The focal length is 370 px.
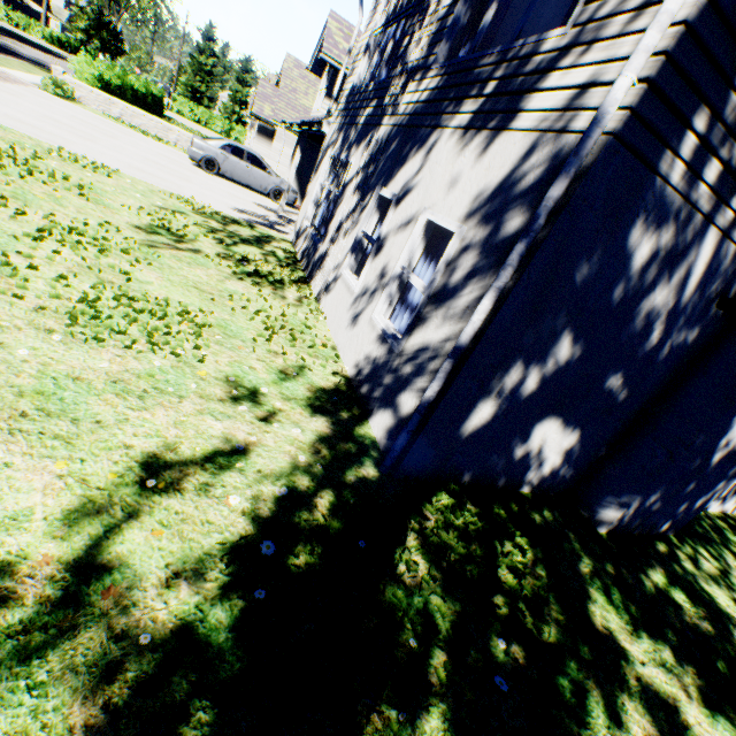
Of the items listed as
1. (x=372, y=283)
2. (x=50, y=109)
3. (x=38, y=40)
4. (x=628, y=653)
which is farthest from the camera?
(x=38, y=40)

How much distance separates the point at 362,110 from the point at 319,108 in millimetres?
7350

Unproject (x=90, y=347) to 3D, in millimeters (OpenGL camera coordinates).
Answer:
(-2789, 202, -3695)

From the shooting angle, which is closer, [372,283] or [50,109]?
[372,283]

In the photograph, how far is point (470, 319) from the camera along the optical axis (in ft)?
10.8

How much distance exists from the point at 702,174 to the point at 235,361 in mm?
4924

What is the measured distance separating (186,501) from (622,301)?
4.24 metres

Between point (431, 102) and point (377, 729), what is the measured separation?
6704mm

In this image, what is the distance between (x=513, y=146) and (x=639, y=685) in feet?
16.1

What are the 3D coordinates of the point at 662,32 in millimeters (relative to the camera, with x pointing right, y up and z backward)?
(1921, 2183, -2396)

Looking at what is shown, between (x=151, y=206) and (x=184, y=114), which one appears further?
(x=184, y=114)

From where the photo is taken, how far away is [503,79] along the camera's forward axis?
390cm

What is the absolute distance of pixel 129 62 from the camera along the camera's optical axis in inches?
2906

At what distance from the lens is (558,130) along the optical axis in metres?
3.08

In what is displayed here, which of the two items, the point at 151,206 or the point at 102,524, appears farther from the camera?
the point at 151,206

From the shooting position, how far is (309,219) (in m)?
10.9

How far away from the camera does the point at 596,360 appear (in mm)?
3930

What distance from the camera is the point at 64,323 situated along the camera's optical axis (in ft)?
12.6

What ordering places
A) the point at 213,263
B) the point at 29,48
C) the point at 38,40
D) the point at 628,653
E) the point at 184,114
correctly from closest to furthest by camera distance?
the point at 628,653 → the point at 213,263 → the point at 29,48 → the point at 184,114 → the point at 38,40

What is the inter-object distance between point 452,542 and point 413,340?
215cm

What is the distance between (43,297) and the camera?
398cm

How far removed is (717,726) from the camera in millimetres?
3117

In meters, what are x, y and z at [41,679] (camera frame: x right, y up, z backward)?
(-1.51, -1.44, -1.70)
